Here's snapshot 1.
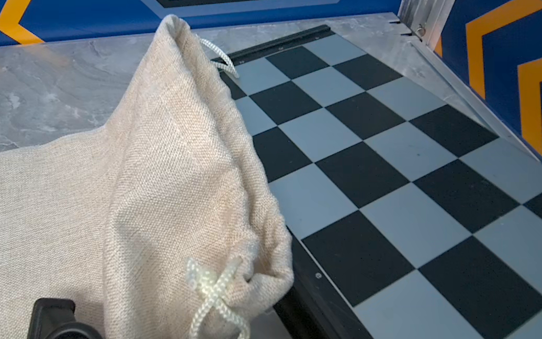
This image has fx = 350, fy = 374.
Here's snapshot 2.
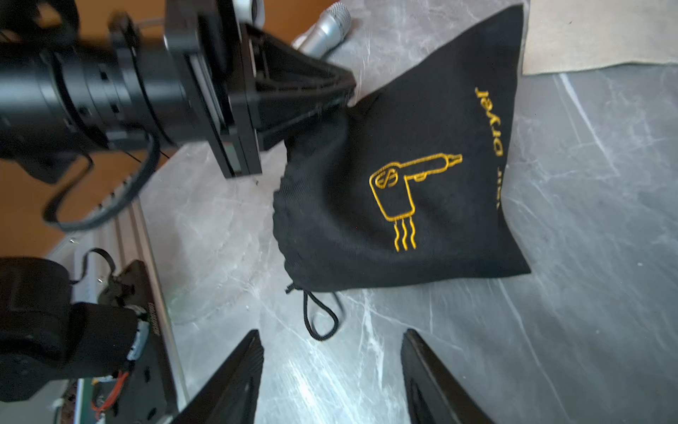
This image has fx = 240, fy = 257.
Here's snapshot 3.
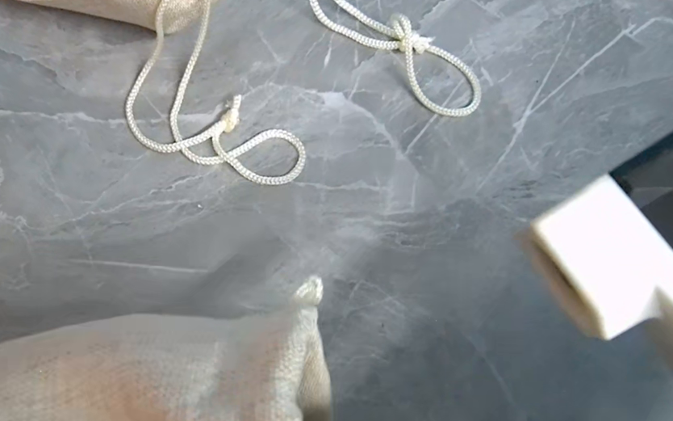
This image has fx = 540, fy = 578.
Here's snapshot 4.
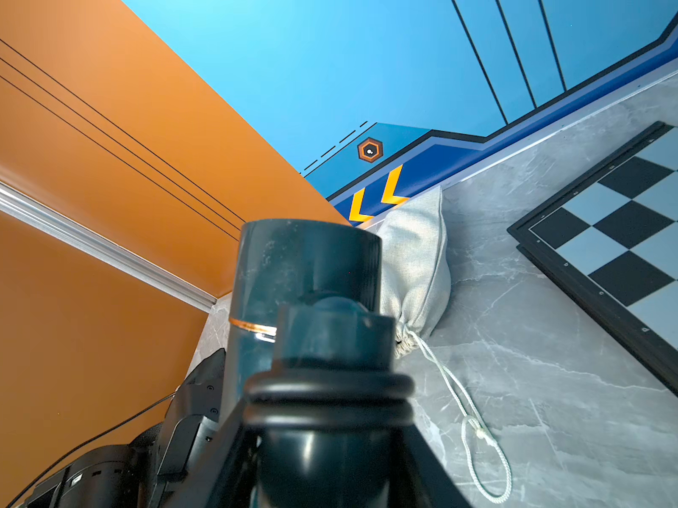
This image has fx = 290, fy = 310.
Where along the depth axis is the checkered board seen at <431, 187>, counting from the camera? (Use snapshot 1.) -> 19.8 centimeters
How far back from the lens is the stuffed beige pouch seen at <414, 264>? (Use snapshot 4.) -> 37.1 centimeters
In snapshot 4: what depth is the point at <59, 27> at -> 38.3 centimeters
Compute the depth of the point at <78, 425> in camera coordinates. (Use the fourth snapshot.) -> 63.5 centimeters
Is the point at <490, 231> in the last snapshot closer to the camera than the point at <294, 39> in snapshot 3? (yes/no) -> no
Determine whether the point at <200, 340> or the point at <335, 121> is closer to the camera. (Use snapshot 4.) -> the point at <335, 121>
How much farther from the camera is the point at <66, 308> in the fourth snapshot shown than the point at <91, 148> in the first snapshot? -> 43.9 centimeters
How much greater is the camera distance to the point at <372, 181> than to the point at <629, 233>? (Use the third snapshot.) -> 14.5 centimeters
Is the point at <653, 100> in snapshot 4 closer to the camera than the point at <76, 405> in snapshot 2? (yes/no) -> no
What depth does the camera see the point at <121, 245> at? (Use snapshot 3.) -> 24.4 centimeters
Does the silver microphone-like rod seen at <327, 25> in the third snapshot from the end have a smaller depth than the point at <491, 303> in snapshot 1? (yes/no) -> no
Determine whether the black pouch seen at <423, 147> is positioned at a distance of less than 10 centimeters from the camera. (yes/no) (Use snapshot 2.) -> no
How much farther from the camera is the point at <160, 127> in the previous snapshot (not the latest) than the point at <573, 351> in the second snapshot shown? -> 12.0 centimeters
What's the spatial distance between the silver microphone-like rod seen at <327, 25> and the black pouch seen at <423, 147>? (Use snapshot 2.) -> 30.8 centimeters
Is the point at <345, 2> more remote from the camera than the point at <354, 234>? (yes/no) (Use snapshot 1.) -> yes
